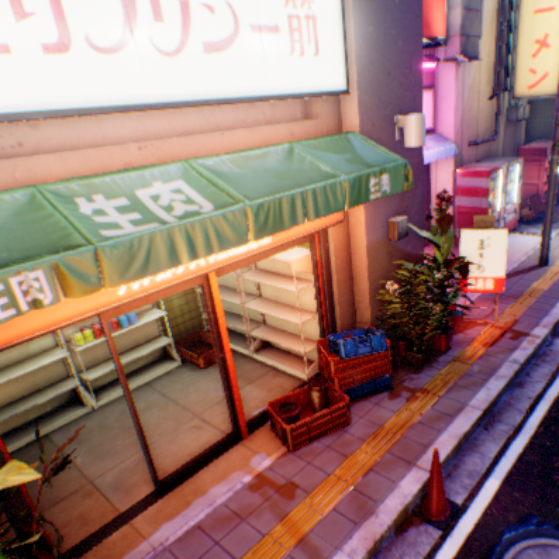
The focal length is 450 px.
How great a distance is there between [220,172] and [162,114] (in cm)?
83

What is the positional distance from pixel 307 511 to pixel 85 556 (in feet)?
7.43

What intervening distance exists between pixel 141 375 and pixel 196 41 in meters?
5.32

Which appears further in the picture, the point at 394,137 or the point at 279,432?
the point at 394,137

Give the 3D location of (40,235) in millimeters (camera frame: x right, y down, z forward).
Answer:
(-1597, -281, 3322)

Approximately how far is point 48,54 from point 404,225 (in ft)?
15.8

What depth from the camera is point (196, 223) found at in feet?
12.0

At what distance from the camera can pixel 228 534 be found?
15.0 ft

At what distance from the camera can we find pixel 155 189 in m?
4.06

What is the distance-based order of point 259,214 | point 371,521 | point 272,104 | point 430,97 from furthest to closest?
point 430,97 → point 272,104 → point 371,521 → point 259,214

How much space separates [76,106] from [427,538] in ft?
16.5

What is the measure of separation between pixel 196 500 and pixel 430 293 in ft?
13.9

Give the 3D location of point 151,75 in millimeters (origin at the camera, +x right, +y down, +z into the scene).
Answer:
(-1052, -1717, 4117)

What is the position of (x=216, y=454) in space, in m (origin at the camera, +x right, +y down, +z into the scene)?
(-0.77, 2.23, 5.74)

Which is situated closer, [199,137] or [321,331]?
[199,137]

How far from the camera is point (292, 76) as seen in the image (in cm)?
515

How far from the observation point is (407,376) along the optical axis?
668cm

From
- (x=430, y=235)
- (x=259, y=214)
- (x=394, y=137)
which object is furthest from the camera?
(x=430, y=235)

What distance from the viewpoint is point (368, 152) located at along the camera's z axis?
561cm

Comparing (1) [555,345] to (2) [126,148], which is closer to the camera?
(2) [126,148]

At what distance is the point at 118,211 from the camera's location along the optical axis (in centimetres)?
373

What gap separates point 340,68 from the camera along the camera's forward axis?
563cm

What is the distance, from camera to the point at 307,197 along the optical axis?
14.5ft
